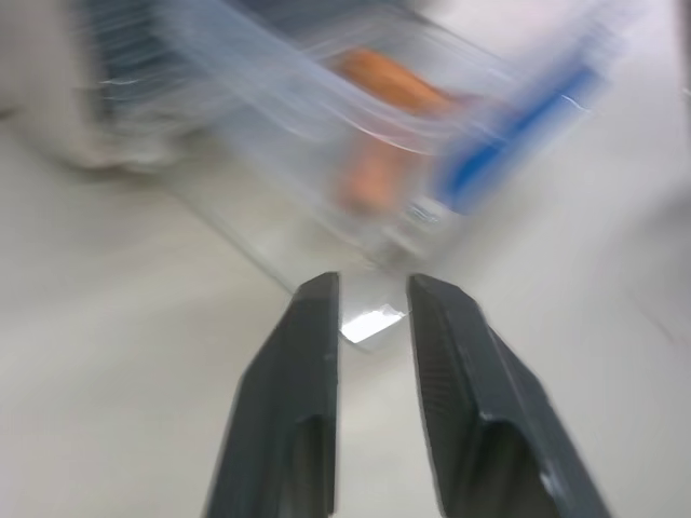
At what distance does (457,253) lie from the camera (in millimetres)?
210

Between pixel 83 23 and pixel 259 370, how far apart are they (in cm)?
15.5

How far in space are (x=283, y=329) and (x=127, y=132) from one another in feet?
0.502

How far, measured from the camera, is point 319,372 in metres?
0.064

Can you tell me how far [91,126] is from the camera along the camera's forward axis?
0.564ft

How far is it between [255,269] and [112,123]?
0.279 ft

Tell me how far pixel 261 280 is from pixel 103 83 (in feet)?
0.333

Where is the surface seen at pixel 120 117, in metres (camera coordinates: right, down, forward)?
(-0.095, -0.061, 0.177)

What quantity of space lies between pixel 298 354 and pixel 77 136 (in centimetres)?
16.7

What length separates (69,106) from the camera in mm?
168

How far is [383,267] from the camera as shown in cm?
20.0

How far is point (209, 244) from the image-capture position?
20.0cm

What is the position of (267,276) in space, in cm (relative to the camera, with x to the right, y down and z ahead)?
(-3.5, 0.7, 19.3)

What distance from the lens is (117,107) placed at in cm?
17.5

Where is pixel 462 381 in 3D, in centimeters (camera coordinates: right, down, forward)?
(1.7, 1.8, 6.2)

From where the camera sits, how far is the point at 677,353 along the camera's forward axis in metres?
0.193

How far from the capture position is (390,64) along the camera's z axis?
22.0cm
